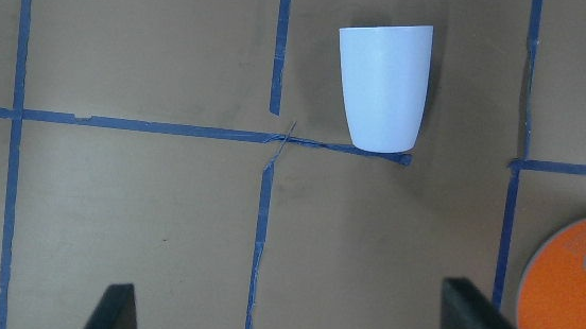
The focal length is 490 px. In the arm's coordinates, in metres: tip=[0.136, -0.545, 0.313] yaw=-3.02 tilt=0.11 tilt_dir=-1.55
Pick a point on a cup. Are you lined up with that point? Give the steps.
Cup: at (384, 58)
Going straight down, the gripper lands at: (260, 176)
Offset right in the picture ≈ 0.100 m
Offset up in the picture ≈ 0.102 m
Picture right, in the arm's axes = (cos(yaw), sin(yaw)) = (cos(-3.02), sin(-3.02)) = (-0.993, -0.121)
Picture up, in the arm's axes = (-sin(yaw), cos(yaw)) = (0.121, -0.993)
Move = offset right * picture right + offset up * picture up = 0.100 * (-0.993, -0.121) + 0.102 * (0.121, -0.993) = (-0.087, -0.113) m
Goal = tip + move = (0.136, -0.545) + (-0.087, -0.113) = (0.049, -0.658) m
Length of the move = sqrt((-0.087)^2 + (-0.113)^2) = 0.143 m
Lined up (within 0.02 m)? 0.143 >= 0.02, so no
